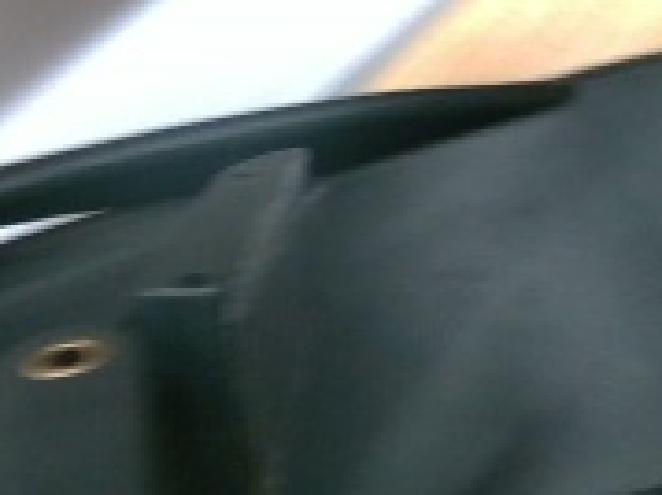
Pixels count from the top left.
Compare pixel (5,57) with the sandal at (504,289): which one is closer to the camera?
The sandal at (504,289).
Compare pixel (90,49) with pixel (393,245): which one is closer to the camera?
Pixel (393,245).
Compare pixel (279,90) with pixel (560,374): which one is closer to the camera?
Pixel (560,374).
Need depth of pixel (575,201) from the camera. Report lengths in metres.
0.183 meters.
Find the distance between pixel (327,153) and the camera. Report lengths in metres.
0.190 meters.
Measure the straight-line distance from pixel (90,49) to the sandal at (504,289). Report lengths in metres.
0.121 meters.
